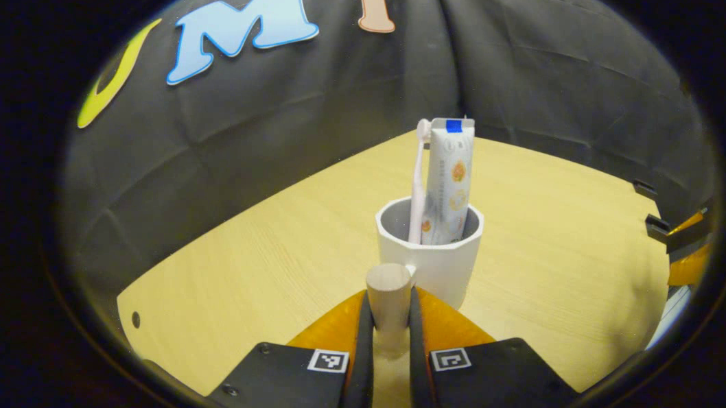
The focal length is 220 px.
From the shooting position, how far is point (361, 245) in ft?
0.950

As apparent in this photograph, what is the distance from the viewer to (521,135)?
0.665 meters

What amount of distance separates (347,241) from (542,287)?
0.873 feet

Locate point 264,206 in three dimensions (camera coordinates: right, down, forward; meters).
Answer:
(-0.211, 0.006, 0.431)

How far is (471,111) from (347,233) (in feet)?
2.773

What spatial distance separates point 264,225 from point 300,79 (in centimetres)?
40.7

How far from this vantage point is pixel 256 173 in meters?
0.474

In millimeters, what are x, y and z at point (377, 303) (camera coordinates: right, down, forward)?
(6, 57, 100)

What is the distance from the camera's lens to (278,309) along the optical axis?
0.715ft

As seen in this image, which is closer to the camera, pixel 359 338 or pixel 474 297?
pixel 359 338

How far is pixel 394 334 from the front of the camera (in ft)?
0.358

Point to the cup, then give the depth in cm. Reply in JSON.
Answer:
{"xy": [430, 256], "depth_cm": 13.4}

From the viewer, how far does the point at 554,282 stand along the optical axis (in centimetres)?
16.4

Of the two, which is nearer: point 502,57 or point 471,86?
point 502,57

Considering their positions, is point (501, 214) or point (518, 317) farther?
point (501, 214)

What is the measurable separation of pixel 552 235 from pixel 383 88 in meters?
0.631

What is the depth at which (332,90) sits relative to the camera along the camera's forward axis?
50.6 cm

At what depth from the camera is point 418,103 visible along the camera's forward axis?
691 millimetres
